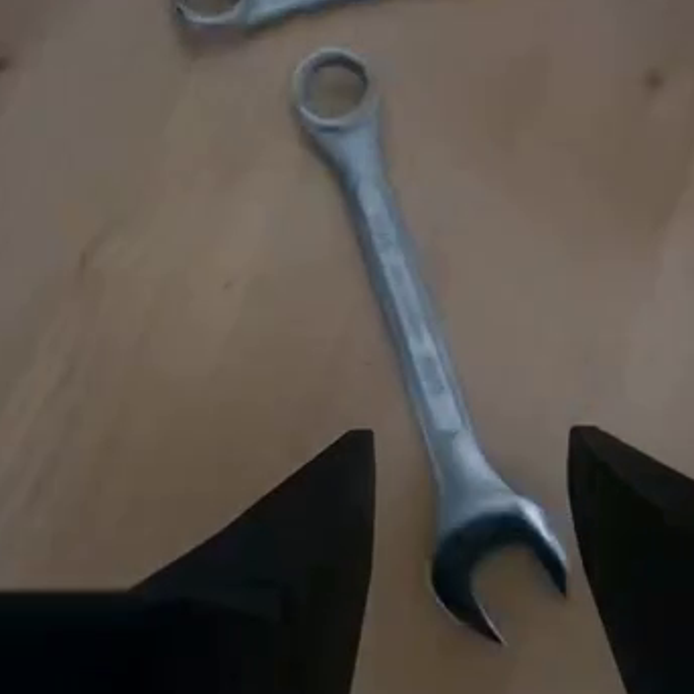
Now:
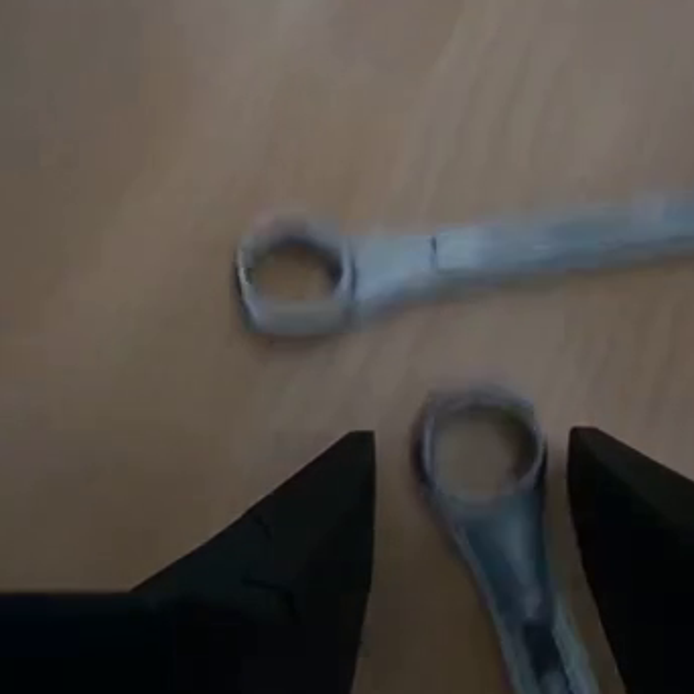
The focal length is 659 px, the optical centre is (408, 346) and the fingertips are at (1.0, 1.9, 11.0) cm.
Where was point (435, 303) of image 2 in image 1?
[311, 13]
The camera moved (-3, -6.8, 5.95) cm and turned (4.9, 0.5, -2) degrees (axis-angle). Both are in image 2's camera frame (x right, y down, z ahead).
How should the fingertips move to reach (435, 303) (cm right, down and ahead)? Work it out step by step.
Match in image 1: (311, 13)
Lens distortion: small
Without the rotation = (311, 13) rotated by (-4.9, -0.5, 2) degrees = (319, 78)
Parallax in y = 78 - 303 = -225 px
Pixels from centre = 78 - 346 = -268 px
Depth = (focal length * move down - pixels from centre * move ahead) / parallax = (659 * (-6.8) - (-268) * 5.95) / (-225) = (-4481.2 - (-1594.6)) / (-225) = -2886.6 / (-225) = 12.8 cm
Right of the camera = (x - centre x) * depth / focal length = (435 - 408) * 12.8 / 659 = 0.5 cm
Down from the camera = (y - centre y) * depth / focal length = (303 - 346) * 12.8 / 659 = -0.8 cm
From the fingertips = (right, down, depth) - fingertips = (0.5, -0.8, 12.8) - (1.0, 1.9, 11.0) = (-0.5, -2.7, 1.8) cm
Between the fingers? no
